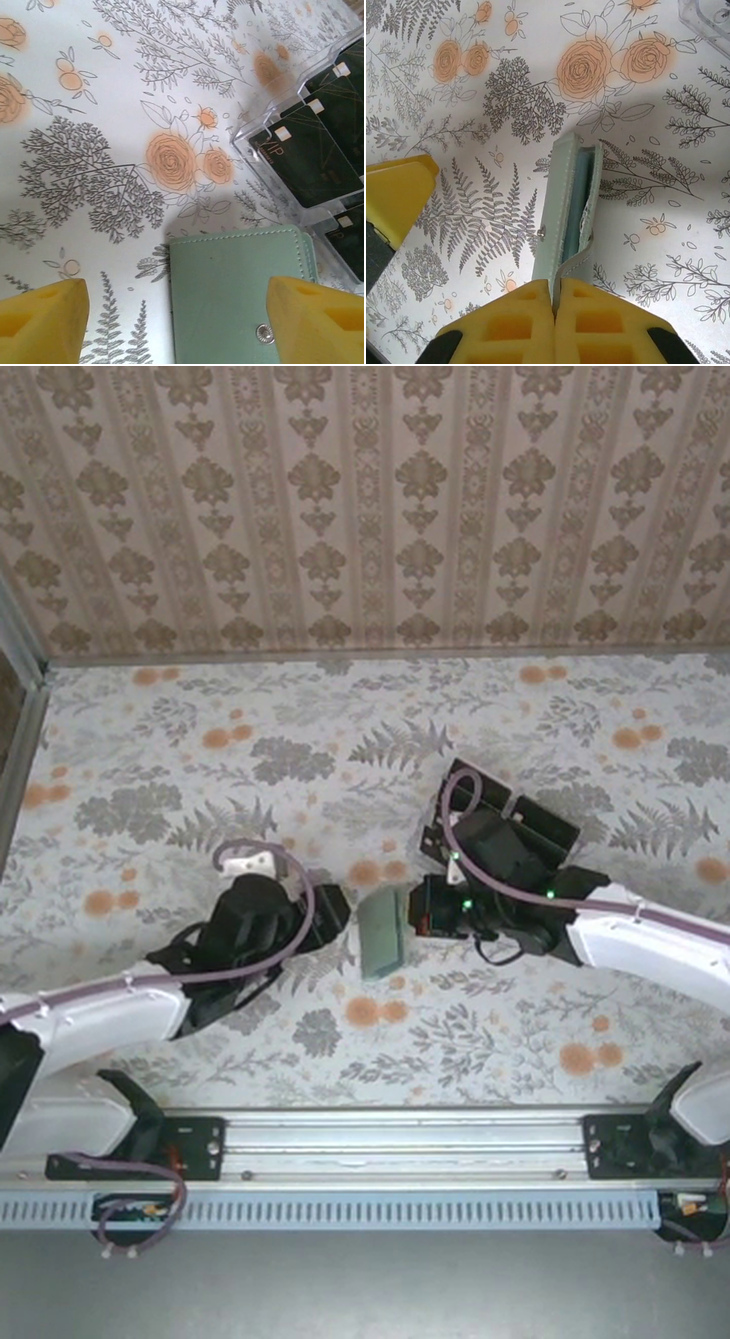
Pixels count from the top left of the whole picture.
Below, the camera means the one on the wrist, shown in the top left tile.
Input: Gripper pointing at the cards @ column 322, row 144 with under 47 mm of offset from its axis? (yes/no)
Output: no
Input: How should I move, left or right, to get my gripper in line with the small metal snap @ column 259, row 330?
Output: right
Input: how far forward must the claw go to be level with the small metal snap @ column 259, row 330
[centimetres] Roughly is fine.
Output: 3 cm
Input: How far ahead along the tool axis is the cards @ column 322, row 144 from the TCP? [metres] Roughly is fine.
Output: 0.15 m
